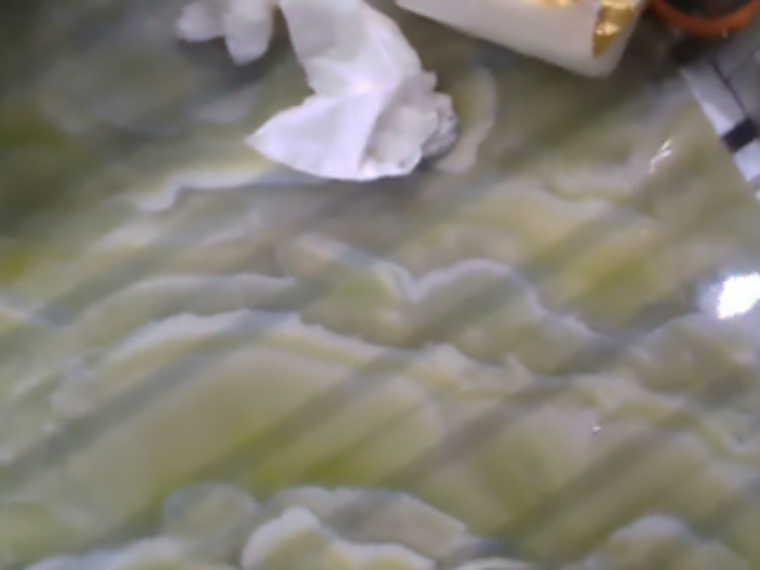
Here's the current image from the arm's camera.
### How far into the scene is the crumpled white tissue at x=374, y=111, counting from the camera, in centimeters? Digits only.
37.5

